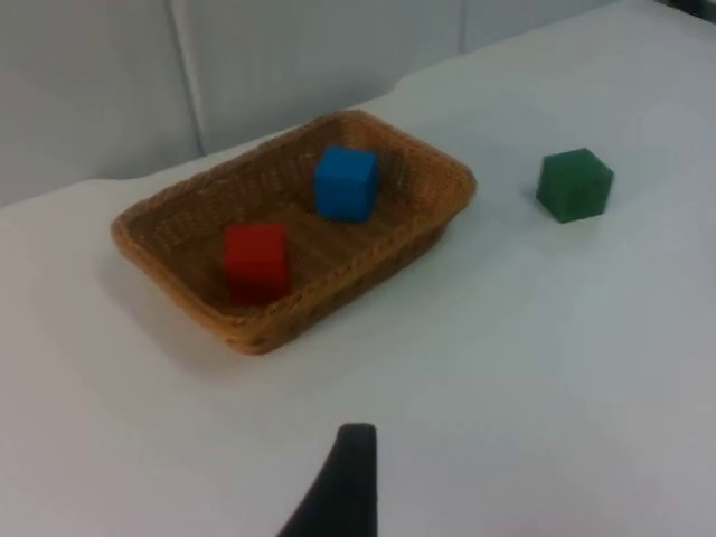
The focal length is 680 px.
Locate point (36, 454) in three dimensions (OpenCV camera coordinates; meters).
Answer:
(-0.228, 0.122, 0.485)

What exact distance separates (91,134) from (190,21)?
0.154 meters

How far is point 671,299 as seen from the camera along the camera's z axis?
23.59 inches

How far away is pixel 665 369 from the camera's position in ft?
1.776

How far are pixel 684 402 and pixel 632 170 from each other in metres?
0.315

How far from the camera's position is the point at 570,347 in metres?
0.559

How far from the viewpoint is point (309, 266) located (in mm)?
617

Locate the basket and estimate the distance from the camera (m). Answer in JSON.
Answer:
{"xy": [337, 302], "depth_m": 0.574}

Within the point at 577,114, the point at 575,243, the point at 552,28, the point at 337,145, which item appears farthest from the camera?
the point at 552,28

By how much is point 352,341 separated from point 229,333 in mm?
113

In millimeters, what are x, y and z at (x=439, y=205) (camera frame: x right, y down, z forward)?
(74, -73, 656)

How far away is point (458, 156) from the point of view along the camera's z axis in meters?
0.772

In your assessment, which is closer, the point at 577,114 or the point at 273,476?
the point at 273,476

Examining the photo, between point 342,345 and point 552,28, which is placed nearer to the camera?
point 342,345

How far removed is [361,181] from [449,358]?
183mm

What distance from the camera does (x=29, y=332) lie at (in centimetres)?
57.2

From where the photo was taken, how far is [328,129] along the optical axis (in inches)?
27.55

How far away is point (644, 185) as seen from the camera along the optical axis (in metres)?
0.727
